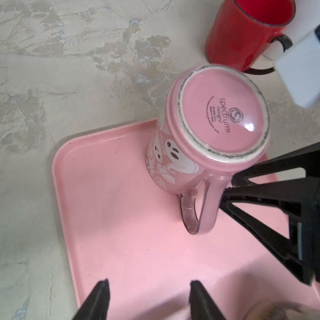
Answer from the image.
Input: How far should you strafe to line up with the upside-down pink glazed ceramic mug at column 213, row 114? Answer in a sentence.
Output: To line the gripper up with the upside-down pink glazed ceramic mug at column 213, row 114, it needs to move 49 millimeters to the right.
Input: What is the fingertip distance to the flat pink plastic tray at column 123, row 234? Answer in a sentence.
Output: The separation between the fingertips and the flat pink plastic tray at column 123, row 234 measures 133 millimeters.
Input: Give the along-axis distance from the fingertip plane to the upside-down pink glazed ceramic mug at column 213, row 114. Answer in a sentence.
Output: Along the gripper's pointing direction, the upside-down pink glazed ceramic mug at column 213, row 114 lies ahead of the fingertips by 80 millimeters.
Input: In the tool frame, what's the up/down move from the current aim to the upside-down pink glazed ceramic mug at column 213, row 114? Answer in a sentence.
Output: The up/down move of the end effector in its own frame that lines it up with the upside-down pink glazed ceramic mug at column 213, row 114 is 53 millimeters up.
